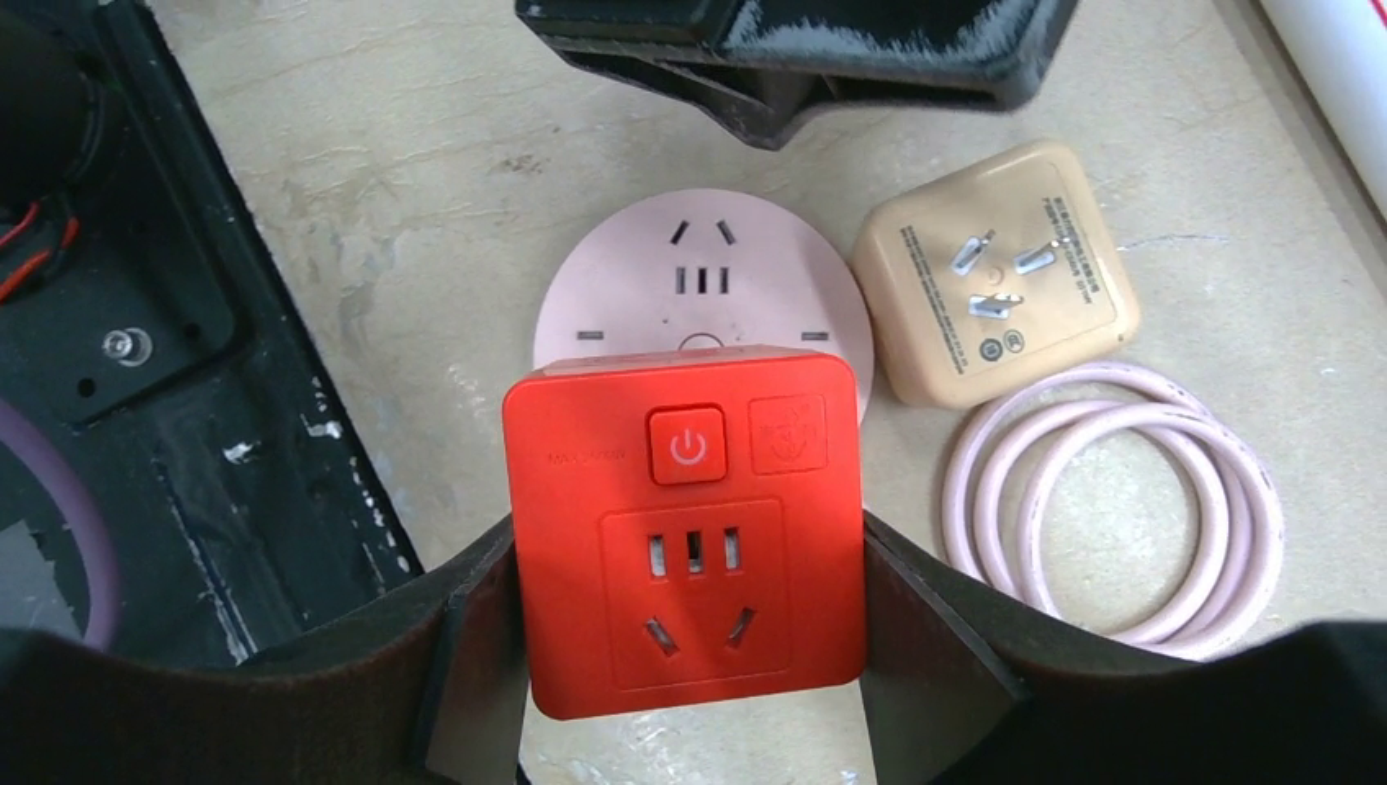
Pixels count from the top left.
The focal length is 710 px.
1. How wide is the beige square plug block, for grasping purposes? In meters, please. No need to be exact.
0.06
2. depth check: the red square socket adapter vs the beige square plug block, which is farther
beige square plug block
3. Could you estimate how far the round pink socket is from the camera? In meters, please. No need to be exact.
0.21
